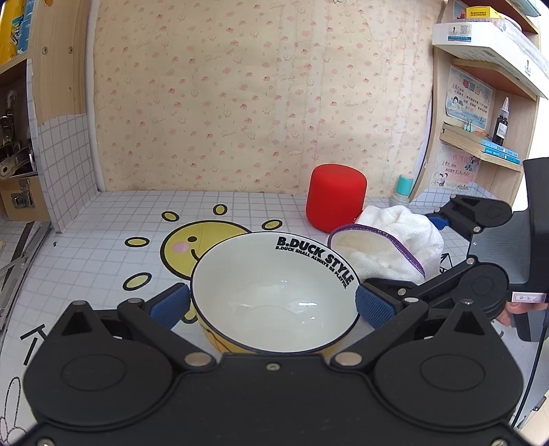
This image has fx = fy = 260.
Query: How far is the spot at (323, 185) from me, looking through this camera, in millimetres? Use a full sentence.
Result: From the viewpoint of this photo, the spot at (323, 185) is 315 millimetres away.
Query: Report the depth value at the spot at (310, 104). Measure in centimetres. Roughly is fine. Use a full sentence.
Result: Seen from the camera, the spot at (310, 104) lies at a depth of 36 centimetres.
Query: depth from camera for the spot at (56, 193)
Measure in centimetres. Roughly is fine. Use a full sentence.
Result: The z-distance from the camera to the spot at (56, 193) is 26 centimetres.
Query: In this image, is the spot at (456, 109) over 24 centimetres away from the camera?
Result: yes
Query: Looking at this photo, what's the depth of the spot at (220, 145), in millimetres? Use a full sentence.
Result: The range from the camera to the spot at (220, 145) is 391 millimetres.
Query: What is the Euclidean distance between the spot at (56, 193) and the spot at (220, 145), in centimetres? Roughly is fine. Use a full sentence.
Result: As the crow flies, the spot at (56, 193) to the spot at (220, 145) is 27 centimetres.
